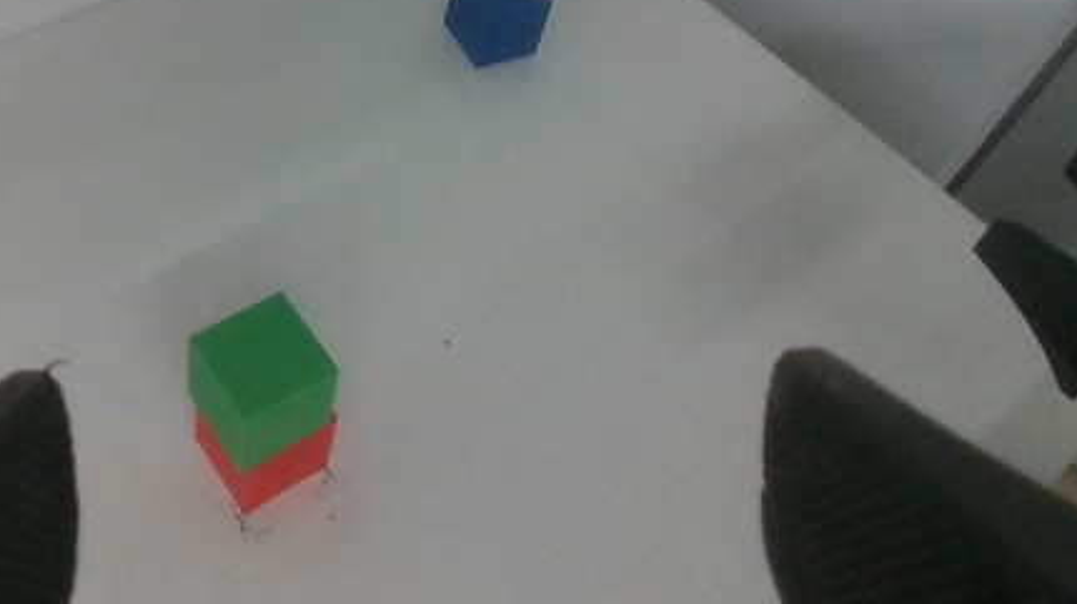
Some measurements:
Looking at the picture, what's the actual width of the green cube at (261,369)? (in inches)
2.5 inches
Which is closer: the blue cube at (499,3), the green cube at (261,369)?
The green cube
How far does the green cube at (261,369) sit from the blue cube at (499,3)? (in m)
0.349 metres
